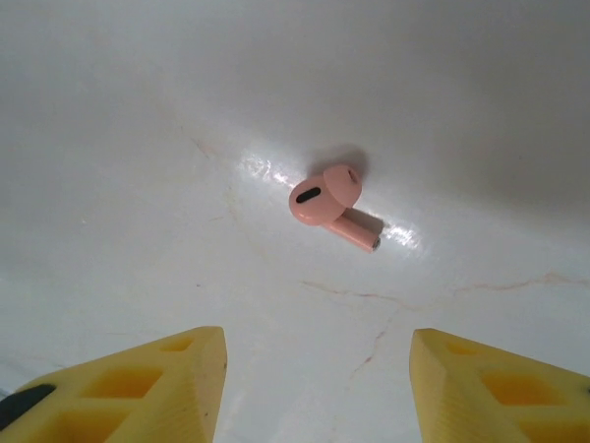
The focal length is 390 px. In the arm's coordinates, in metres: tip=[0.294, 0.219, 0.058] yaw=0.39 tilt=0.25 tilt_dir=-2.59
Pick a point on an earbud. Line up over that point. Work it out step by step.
Earbud: pixel (320, 201)
Where the gripper would land: (350, 244)
Gap right in the picture ≈ -0.009 m
Gap up in the picture ≈ 0.021 m
Picture right, in the arm's axes = (cos(yaw), sin(yaw)) = (cos(0.39), sin(0.39)) = (0.925, 0.380)
Picture up, in the arm's axes = (-sin(yaw), cos(yaw)) = (-0.380, 0.925)
Move = gap right · picture right + gap up · picture up = -0.009 · (0.925, 0.380) + 0.021 · (-0.380, 0.925) = (-0.016, 0.016) m
Goal = tip + move = (0.294, 0.219) + (-0.016, 0.016) = (0.278, 0.235) m
Length of the move = √((-0.016)² + 0.016²) = 0.023 m
Already lined up (within 0.02 m)? 0.023 ≥ 0.02, so no
